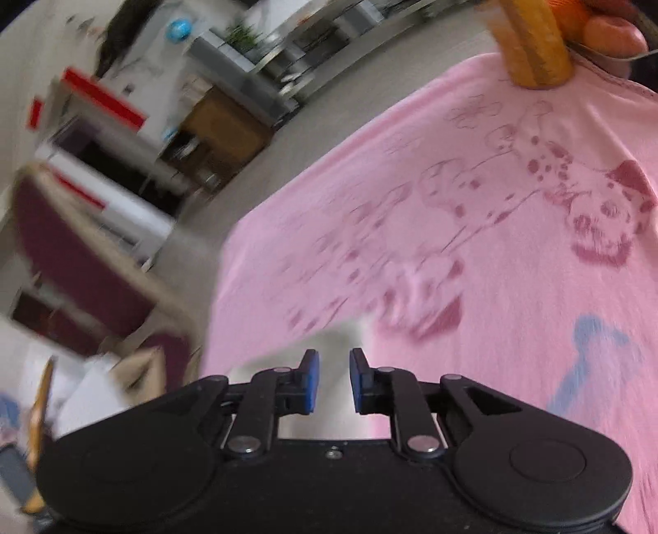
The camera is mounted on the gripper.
Between the spot at <559, 266> and the spot at <377, 318>, the lens is nearest to the spot at <559, 266>.
The camera is separated from the spot at <125, 199> by 2787 millimeters.
In camera coordinates, the spot at <165, 295> has a depth of 519 millimeters.
The camera depth at the spot at <251, 257> is 463 millimeters.
The distance separating the spot at <251, 257> and the spot at <304, 287> is roughly 168 millimeters.
Between the spot at <218, 405> and the spot at <304, 287>, the one closer to the camera is the spot at <218, 405>.
